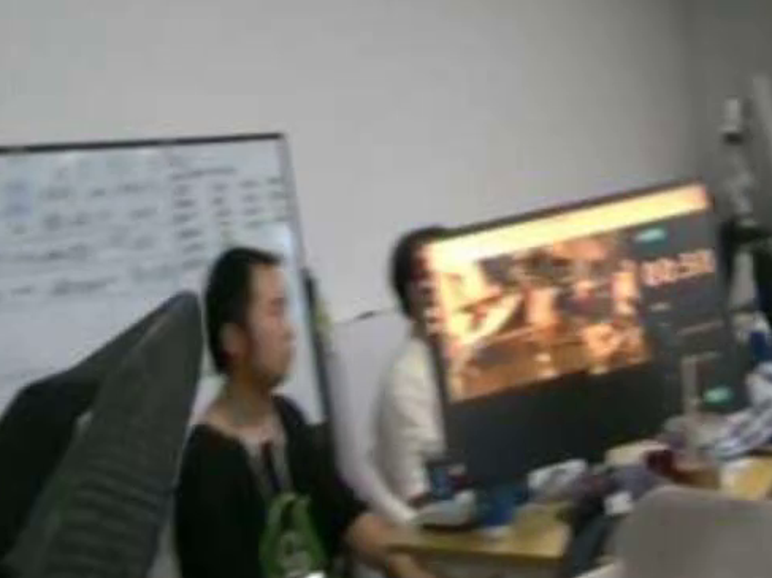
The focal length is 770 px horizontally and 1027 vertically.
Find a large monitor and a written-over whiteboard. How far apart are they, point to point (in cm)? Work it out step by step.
Large monitor: pixel (566, 315), depth ≈ 146.4 cm
Written-over whiteboard: pixel (27, 252), depth ≈ 226.1 cm
Offset in the image plane ≈ 142.1 cm
Depth offset = 226.1 - 146.4 = 79.7 cm
Straight-line distance = √(offset in the image plane² + depth offset²) = √(142.1² + 79.7²) = 162.9 cm
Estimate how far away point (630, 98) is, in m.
5.215
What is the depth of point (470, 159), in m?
3.962
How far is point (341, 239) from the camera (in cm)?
328.2
